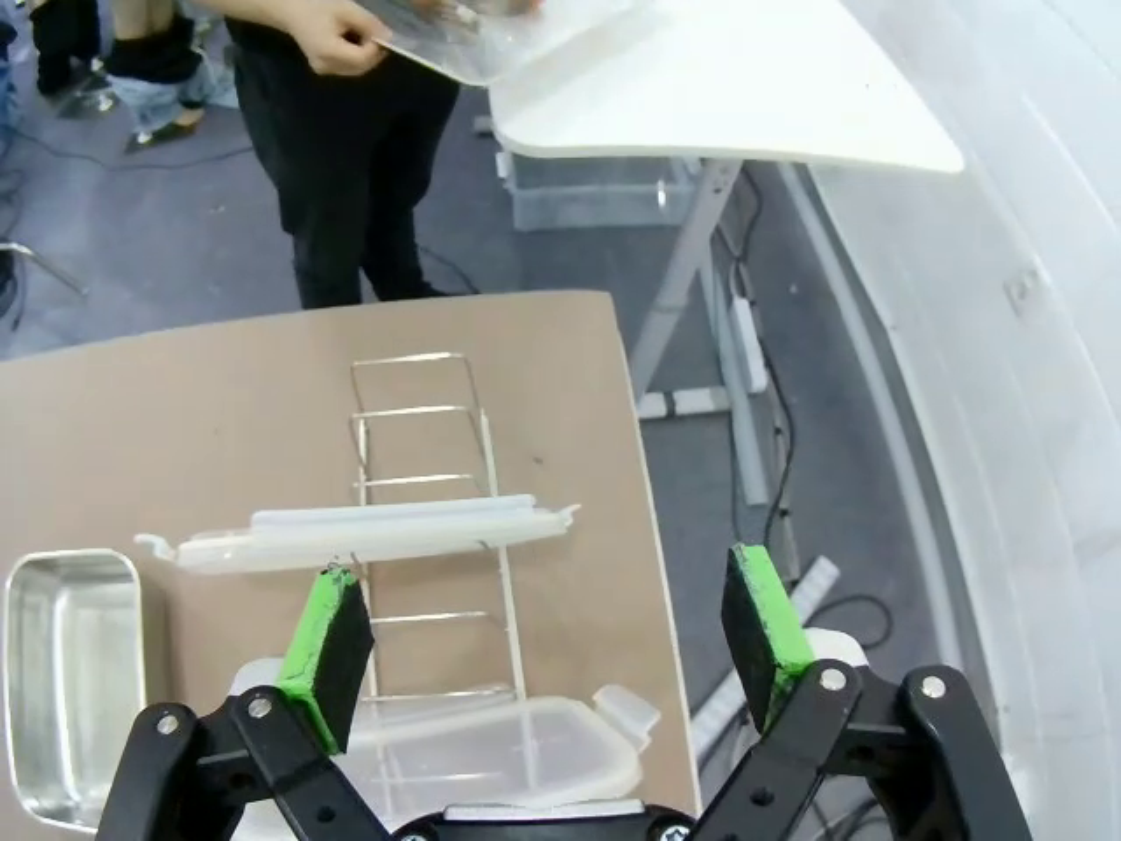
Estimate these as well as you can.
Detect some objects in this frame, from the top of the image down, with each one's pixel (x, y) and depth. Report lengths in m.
1. white table: [726, 84]; 0.650 m
2. clear plastic storage bin: [605, 191]; 1.573 m
3. white power strip: [754, 367]; 1.479 m
4. stainless steel tray: [83, 654]; 0.349 m
5. translucent plastic lid: [536, 752]; 0.353 m

